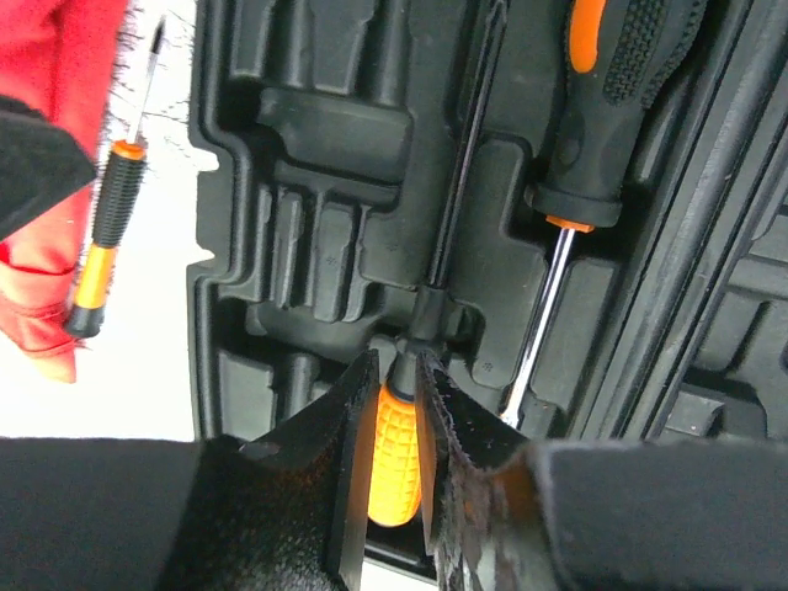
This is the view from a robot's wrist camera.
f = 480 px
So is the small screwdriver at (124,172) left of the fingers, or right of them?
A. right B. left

B. left

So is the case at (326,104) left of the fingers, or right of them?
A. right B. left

B. left

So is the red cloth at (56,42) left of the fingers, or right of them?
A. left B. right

A. left

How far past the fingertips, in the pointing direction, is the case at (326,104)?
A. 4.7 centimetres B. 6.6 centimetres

B. 6.6 centimetres

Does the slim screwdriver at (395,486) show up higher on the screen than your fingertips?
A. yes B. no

B. no

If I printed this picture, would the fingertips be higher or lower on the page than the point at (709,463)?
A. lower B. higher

B. higher

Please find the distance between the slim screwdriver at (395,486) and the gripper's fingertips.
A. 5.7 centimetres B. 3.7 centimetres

A. 5.7 centimetres

